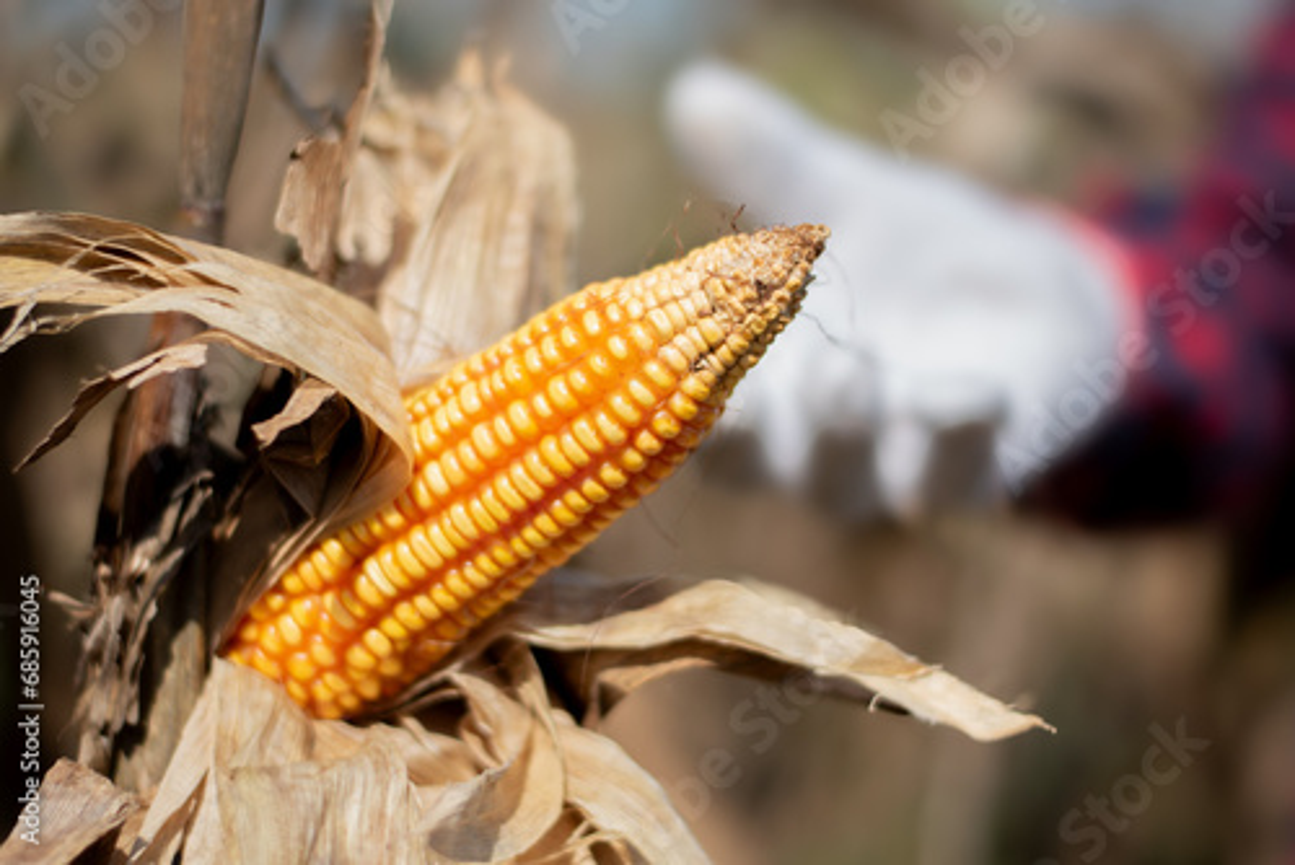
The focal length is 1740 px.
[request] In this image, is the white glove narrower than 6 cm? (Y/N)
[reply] N.
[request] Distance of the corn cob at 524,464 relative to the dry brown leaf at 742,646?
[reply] 7 cm.
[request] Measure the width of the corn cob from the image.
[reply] 4 cm.
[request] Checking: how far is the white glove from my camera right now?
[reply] 62 cm.
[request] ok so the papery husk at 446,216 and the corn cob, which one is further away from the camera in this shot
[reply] The papery husk.
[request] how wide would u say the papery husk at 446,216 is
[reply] 7 cm.
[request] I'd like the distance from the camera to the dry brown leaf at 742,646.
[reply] 36 cm.
